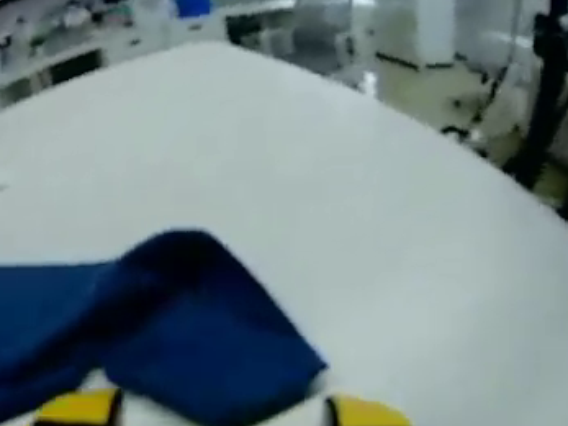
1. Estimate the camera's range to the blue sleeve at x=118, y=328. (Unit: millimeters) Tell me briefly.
The depth of the blue sleeve at x=118, y=328 is 142 millimeters.
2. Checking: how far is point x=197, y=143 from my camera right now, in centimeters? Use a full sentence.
In this image, the depth of point x=197, y=143 is roughly 31.7 centimeters.
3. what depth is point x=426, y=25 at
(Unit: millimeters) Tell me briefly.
Looking through the camera, point x=426, y=25 is about 3212 millimeters away.
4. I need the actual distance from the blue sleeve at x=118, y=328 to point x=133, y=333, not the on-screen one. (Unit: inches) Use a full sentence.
A straight line from the blue sleeve at x=118, y=328 to point x=133, y=333 would be 0.3 inches long.
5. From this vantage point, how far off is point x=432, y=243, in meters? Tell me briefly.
The depth of point x=432, y=243 is 0.190 meters.
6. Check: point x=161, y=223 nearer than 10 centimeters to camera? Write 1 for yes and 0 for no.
0
